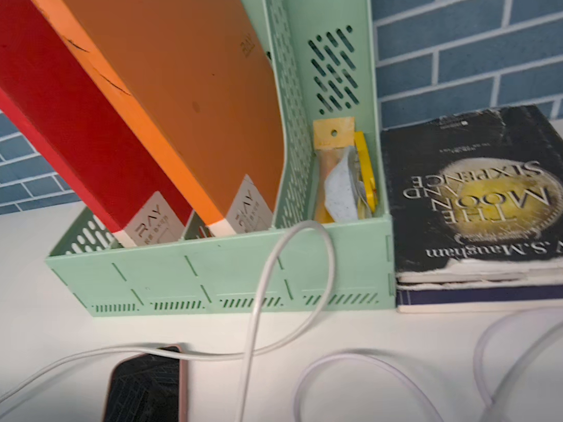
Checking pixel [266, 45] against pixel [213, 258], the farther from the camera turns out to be pixel [266, 45].
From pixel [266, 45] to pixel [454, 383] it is 36.2 cm.
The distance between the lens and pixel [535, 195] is 32.7 cm.
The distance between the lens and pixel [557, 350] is 25.0 cm.
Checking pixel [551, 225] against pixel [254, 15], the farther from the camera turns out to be pixel [254, 15].
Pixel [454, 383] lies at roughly 24.5 cm from the camera.
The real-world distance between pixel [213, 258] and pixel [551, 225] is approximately 26.2 cm.
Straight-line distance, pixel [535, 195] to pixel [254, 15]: 31.5 cm.
